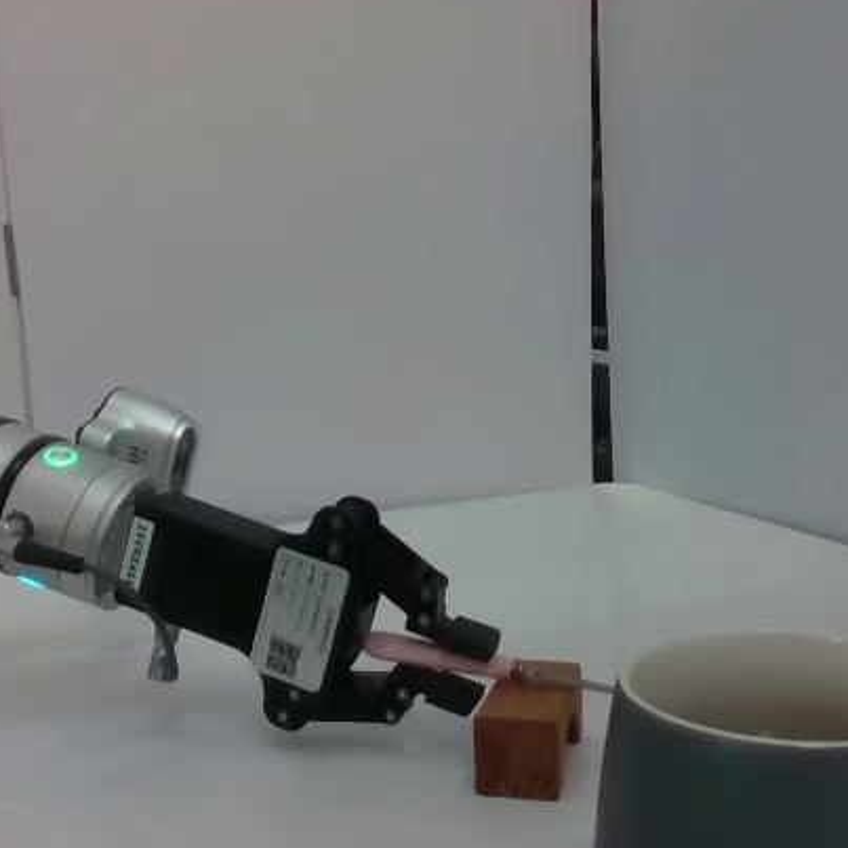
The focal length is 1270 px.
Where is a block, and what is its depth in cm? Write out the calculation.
Pixel: (527, 724)
Edges: (522, 799), (529, 687)
Apparent size = √((529 - 522)² + (799 - 687)²) = 112 px
Real size ≈ 3.9 cm
Depth = focal length · real size / apparent size = 1270 · 3.9 / 112 = 44.2 cm
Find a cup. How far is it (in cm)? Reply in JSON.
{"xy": [792, 836], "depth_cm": 27.0}
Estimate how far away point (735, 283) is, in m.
0.82
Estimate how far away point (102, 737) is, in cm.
51.4
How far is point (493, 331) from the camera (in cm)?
92.0
